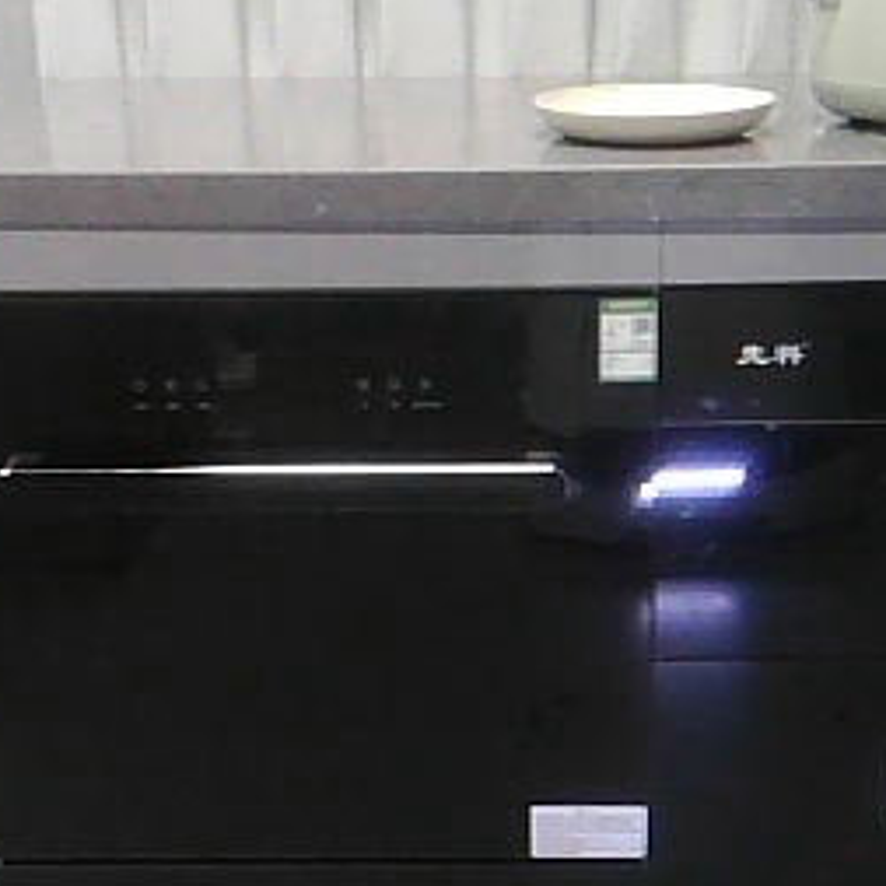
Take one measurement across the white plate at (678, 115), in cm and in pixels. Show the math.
Physical size ≈ 17.0 cm
Edges: (544, 115), (765, 115)
Apparent size = 765 - 544 = 221 px
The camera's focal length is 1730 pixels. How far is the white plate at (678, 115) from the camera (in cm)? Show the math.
Distance = focal length · physical size / apparent size = 1730 · 17.0 / 221 = 133.1 cm
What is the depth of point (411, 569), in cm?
138.8
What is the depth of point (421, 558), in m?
1.39
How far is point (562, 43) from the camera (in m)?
1.84
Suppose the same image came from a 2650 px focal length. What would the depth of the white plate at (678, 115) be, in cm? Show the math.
Distance = focal length · physical size / apparent size = 2650 · 17.0 / 221 = 203.8 cm
